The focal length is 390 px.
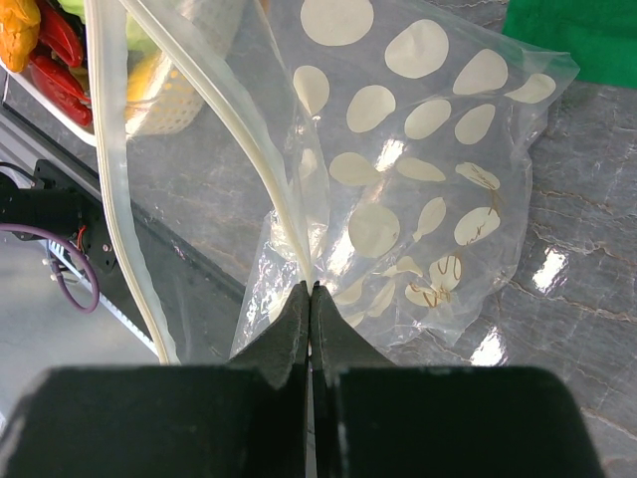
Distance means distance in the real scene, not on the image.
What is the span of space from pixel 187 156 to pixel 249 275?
0.146 metres

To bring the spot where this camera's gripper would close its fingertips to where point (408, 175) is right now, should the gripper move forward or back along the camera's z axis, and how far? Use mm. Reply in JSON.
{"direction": "forward", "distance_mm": 156}

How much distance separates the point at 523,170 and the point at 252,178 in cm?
23.6

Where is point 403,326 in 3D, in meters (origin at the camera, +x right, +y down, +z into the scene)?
(0.071, 0.071, 0.319)

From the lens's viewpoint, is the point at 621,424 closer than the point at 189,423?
No

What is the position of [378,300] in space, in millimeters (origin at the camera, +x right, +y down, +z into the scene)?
(51, 49, 319)

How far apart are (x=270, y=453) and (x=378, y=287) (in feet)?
0.903

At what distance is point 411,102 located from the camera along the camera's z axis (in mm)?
296

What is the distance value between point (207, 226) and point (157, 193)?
8.2 centimetres

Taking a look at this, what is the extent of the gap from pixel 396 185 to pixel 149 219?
297mm

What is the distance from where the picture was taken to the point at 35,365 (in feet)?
1.968

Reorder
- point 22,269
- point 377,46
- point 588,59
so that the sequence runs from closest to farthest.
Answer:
point 588,59 → point 377,46 → point 22,269

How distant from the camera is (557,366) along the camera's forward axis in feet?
0.897

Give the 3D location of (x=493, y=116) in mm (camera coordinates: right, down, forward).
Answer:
(125, -88, 275)

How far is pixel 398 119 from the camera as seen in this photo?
0.991ft

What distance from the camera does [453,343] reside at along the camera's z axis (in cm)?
30.6

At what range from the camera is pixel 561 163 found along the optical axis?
26.2 cm

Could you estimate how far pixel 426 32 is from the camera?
290mm

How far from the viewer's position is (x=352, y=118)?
317 millimetres

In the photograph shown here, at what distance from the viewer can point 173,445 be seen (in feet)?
0.099

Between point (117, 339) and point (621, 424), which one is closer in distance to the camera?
point (621, 424)

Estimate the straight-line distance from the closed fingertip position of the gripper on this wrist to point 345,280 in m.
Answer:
0.171

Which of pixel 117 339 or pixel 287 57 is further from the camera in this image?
pixel 117 339

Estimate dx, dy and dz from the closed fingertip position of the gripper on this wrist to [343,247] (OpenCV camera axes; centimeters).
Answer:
(2.4, -1.5, 16.6)

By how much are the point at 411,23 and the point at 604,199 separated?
0.186 meters

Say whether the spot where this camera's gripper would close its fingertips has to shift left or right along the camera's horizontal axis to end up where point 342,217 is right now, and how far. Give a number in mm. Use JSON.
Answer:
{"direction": "right", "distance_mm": 23}

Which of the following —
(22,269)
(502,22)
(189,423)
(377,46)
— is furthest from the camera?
(22,269)
